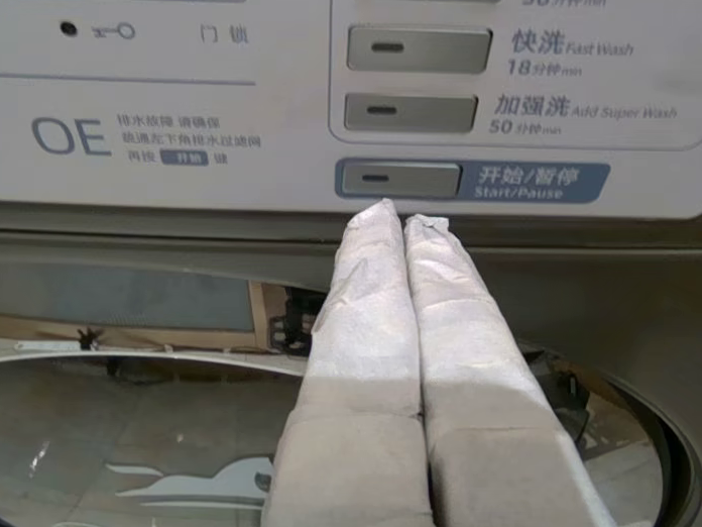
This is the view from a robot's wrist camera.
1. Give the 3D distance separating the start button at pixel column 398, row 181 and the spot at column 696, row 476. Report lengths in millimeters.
The distance is about 235 mm.
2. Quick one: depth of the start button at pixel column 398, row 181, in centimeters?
Somewhere near 17 cm.
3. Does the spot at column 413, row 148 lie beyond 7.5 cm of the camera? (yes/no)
Yes
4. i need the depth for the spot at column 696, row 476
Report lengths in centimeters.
31 cm, roughly.
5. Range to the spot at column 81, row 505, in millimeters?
398 mm, roughly.
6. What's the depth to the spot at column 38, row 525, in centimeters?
42 cm.
